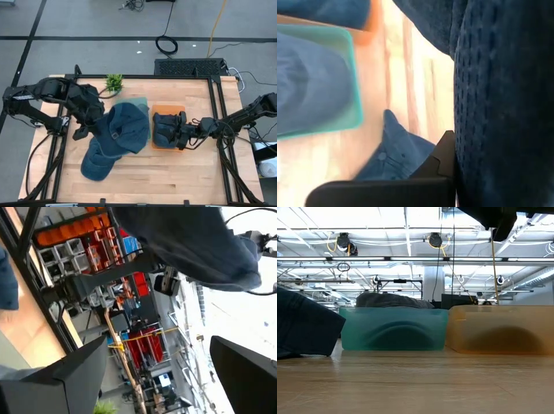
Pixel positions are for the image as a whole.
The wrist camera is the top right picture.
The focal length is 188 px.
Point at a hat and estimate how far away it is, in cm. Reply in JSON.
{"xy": [299, 75], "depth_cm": 27.1}
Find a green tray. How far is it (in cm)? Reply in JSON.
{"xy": [355, 86], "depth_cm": 34.2}
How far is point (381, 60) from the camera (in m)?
0.43
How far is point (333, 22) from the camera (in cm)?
34.7
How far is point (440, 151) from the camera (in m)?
0.08
